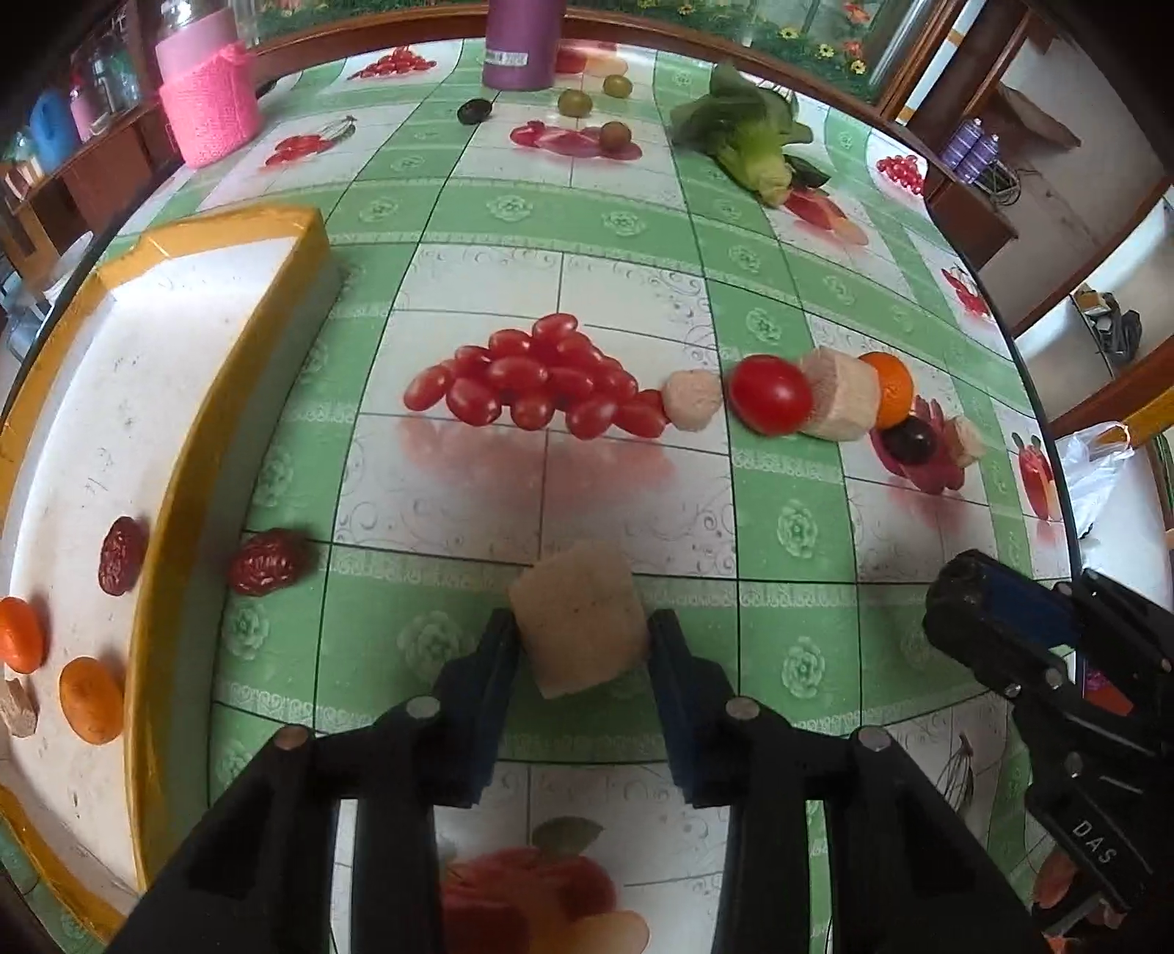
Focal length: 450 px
### Before I pick it up, is the small beige chunk at pixel (577, 604) wider than 70 mm?
No.

### How far is the tomato at pixel (768, 389) from where the picture was taken, in mm?
Roughly 145 mm.

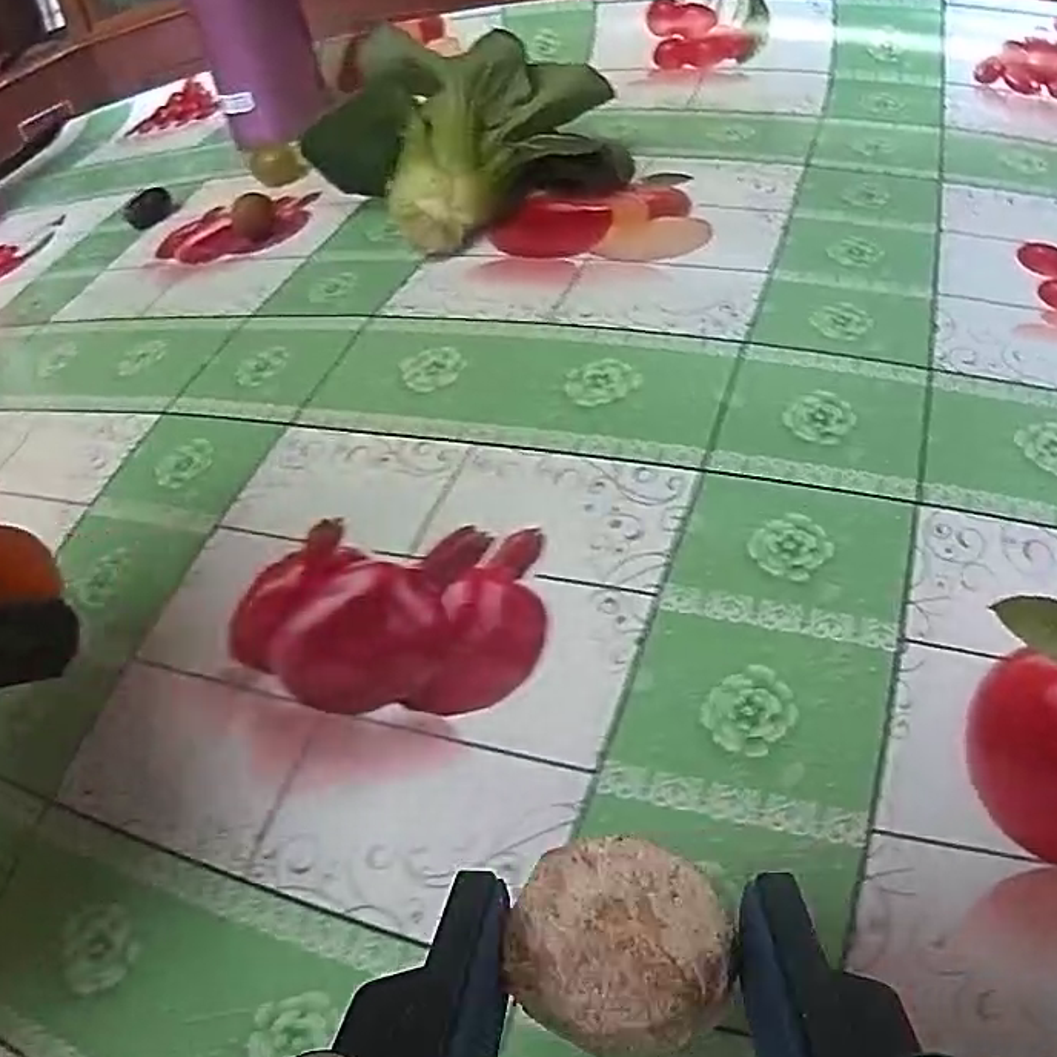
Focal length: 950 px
### Before I pick it up, is the beige ball wider than 60 mm?
No.

### How far is the leafy green vegetable at pixel (446, 139) from where the picture was taken, in mm?
Roughly 326 mm.

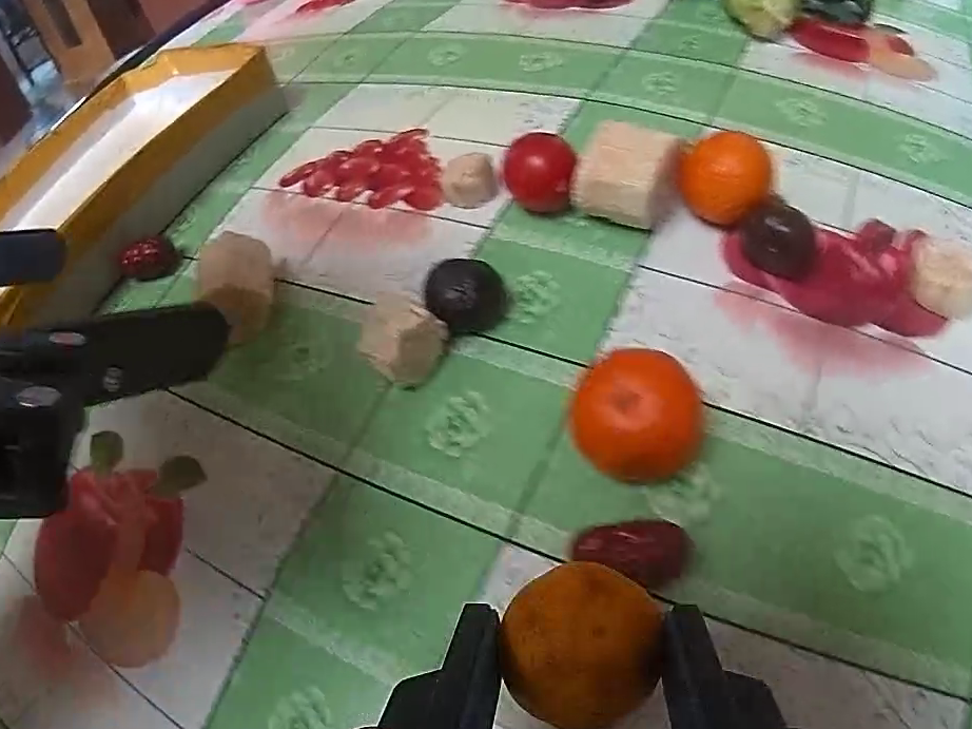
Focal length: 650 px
### How far is the tomato at pixel (540, 162) from where the picture was taken, in mm?
Roughly 211 mm.

